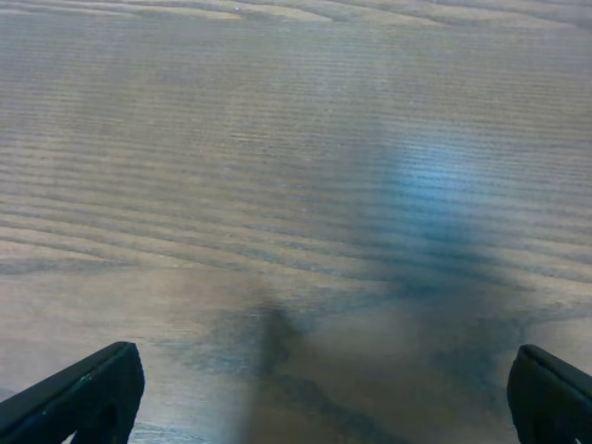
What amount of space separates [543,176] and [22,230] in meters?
0.269

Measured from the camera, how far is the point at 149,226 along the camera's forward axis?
20.6 centimetres

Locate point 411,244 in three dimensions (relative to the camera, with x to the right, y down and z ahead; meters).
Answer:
(0.055, 0.011, 0.188)

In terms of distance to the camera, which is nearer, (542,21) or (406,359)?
(406,359)

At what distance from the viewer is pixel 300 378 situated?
16.6 centimetres

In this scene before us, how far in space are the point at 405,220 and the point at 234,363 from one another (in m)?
0.103

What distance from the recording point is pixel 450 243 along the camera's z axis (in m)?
0.187

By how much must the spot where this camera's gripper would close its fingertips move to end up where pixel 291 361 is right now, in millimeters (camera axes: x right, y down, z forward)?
(-7, 25, 75)

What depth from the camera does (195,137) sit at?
0.230 m

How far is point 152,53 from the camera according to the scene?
266 millimetres

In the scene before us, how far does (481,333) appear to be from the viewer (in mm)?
167

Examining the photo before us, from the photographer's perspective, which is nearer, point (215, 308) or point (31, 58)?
point (215, 308)

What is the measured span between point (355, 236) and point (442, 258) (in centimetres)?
4.2

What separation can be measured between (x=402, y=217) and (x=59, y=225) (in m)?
0.174

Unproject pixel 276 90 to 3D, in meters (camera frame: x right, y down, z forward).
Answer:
(-0.011, -0.079, 0.241)

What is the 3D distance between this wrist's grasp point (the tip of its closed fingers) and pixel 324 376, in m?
0.077

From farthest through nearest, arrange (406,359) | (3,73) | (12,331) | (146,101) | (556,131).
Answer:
(3,73) → (146,101) → (556,131) → (12,331) → (406,359)

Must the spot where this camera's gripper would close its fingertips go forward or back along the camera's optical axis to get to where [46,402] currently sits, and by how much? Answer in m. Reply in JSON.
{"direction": "back", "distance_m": 0.027}

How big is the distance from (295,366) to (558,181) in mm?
160

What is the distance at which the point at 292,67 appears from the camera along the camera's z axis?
0.249 meters

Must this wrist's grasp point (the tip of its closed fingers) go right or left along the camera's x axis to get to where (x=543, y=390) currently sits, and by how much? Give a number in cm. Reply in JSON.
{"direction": "right", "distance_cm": 4.5}

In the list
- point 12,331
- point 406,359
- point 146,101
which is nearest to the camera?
point 406,359

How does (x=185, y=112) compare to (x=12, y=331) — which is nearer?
(x=12, y=331)

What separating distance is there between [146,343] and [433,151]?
0.170 meters

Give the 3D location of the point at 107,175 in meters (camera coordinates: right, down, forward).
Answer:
(-0.102, -0.025, 0.223)

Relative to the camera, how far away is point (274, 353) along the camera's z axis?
0.564ft

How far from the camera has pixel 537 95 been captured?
0.223 m
